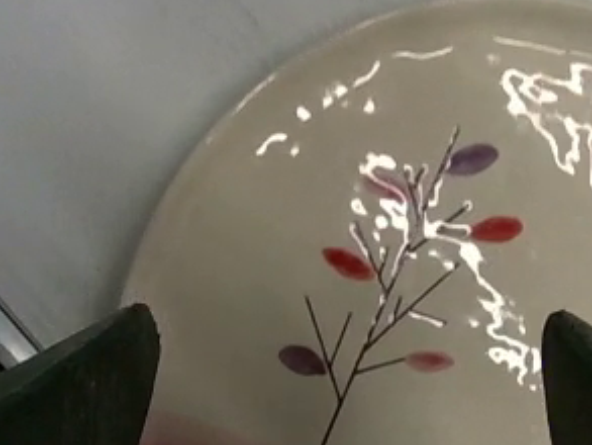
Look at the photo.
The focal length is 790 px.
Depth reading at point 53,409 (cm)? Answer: Around 10.7cm.
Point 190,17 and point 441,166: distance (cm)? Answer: Around 7.7cm, point to point.
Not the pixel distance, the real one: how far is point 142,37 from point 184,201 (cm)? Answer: The distance is about 4.4cm.
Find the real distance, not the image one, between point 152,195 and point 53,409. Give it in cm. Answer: About 10.8cm, straight-line.
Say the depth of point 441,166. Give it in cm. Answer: About 21.3cm.
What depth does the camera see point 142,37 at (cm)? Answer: That's 20.9cm.
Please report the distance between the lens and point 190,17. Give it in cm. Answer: Its depth is about 21.0cm.
